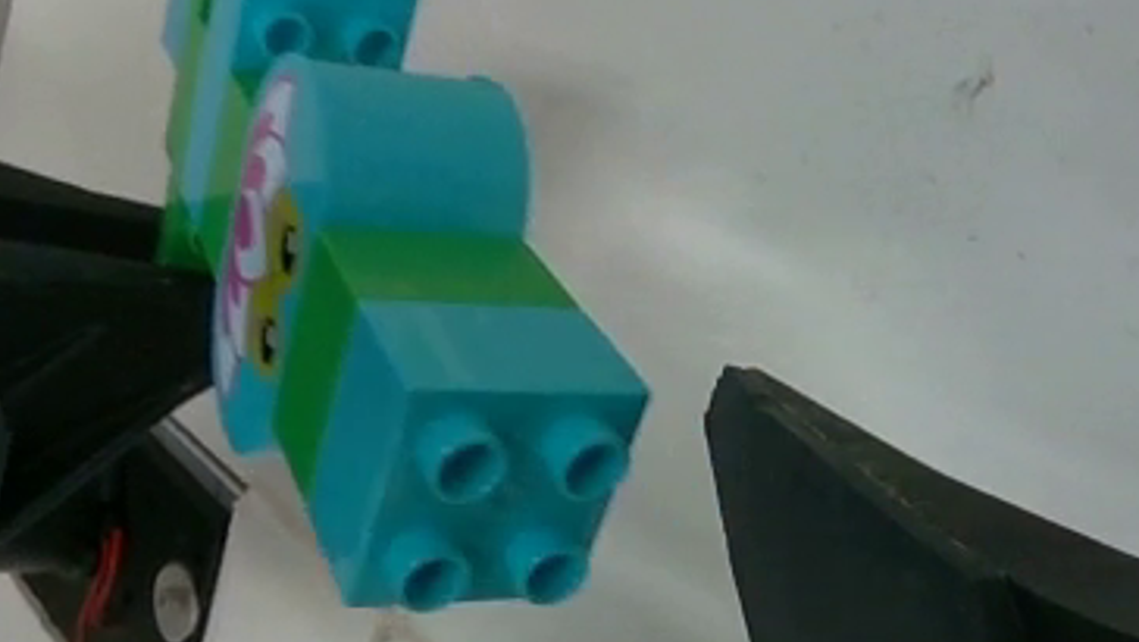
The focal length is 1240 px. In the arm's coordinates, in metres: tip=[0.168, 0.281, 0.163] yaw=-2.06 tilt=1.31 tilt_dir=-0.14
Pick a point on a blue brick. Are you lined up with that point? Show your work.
Blue brick: pixel (486, 421)
Spot straight below the gripper: (353, 400)
Gap right in the picture ~ 0.018 m
Gap up in the picture ~ -0.004 m
Picture right, in the arm's axes = (cos(yaw), sin(yaw)) = (cos(-2.06), sin(-2.06)) = (-0.470, -0.883)
Picture up, in the arm's axes = (-sin(yaw), cos(yaw)) = (0.883, -0.470)
Move = gap right * picture right + gap up * picture up = 0.018 * (-0.470, -0.883) + (-0.004) * (0.883, -0.470) = (-0.012, -0.014) m
Target = tip + move = (0.168, 0.281) + (-0.012, -0.014) = (0.156, 0.267) m
Distance to move = sqrt((-0.012)**2 + (-0.014)**2) = 0.018 m
Lined up (within 0.02 m)? 0.018 < 0.02, so yes
